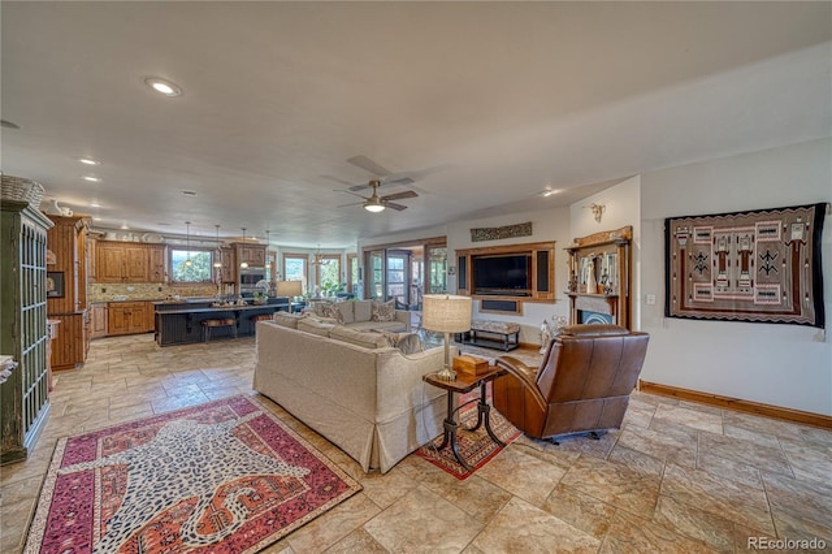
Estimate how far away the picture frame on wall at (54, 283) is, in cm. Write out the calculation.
Edges: (55, 271), (55, 297)
Real size ≈ 39.0 cm
Size in the image = 297 − 271 = 26 px
Focal length ≈ 320 px
Distance from the camera = focal length × real size / size in the image = 320 × 39.0 / 26 = 480.0 cm
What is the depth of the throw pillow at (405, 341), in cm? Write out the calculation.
Edges: (381, 332), (423, 349)
Real size ≈ 40.8 cm
Size in the image = √((423 − 381)² + (349 − 332)²) = 45 px
Distance from the camera = focal length × real size / size in the image = 320 × 40.8 / 45 = 290.1 cm
